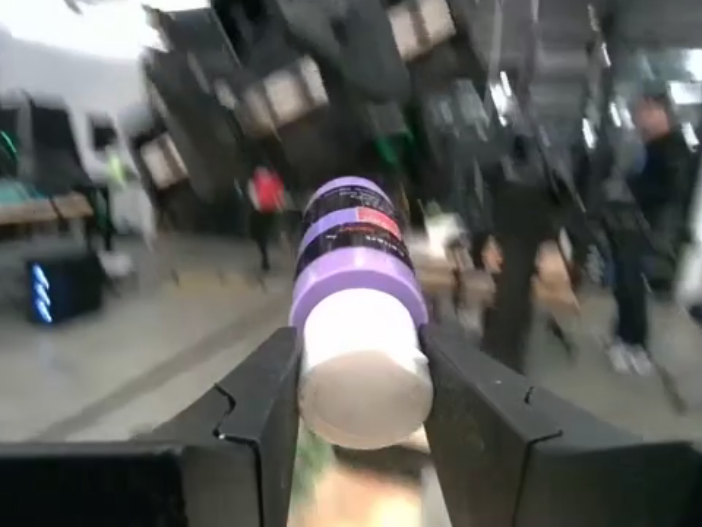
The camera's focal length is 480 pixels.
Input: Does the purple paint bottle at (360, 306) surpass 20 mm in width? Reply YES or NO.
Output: YES.
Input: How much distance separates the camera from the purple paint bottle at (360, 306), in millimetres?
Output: The depth is 97 mm.
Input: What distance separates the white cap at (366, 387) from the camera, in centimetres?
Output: Roughly 8.9 cm from the viewpoint.
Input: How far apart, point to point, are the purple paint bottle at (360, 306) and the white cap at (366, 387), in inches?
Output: approx 0.7 in
